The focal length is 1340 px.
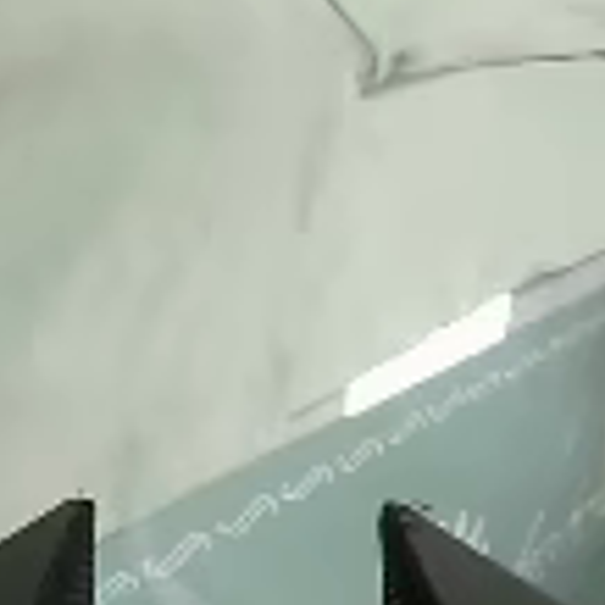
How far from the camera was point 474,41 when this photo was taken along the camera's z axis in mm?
467

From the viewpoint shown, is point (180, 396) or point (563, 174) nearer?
point (180, 396)

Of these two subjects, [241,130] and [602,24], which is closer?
[241,130]

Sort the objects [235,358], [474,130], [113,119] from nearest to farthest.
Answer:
[113,119]
[235,358]
[474,130]

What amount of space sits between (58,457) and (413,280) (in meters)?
0.18

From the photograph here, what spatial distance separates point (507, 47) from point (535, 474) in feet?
0.77

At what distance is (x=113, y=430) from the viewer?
1.114ft

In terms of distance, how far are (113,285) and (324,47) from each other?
10.3cm

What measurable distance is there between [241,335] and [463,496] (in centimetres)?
21.5

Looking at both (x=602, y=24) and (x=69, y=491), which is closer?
(x=69, y=491)

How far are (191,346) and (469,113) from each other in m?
0.17

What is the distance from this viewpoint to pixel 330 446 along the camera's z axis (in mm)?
448

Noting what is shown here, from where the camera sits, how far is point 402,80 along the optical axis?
428 mm

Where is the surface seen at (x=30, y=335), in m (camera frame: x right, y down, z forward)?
(-0.062, 0.008, 0.303)

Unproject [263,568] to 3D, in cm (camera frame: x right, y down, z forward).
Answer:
(-1.2, 8.6, 42.6)

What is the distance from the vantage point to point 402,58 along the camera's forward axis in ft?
1.39

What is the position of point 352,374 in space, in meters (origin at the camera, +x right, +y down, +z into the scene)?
(0.017, 0.024, 0.449)

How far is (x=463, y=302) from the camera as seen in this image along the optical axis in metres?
0.52

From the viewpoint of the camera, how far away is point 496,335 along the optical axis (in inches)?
21.78

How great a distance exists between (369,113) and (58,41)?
0.478 feet

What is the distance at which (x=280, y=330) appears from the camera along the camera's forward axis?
15.78 inches

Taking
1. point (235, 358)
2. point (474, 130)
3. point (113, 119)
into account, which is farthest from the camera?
point (474, 130)

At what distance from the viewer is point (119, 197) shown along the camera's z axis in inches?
12.55
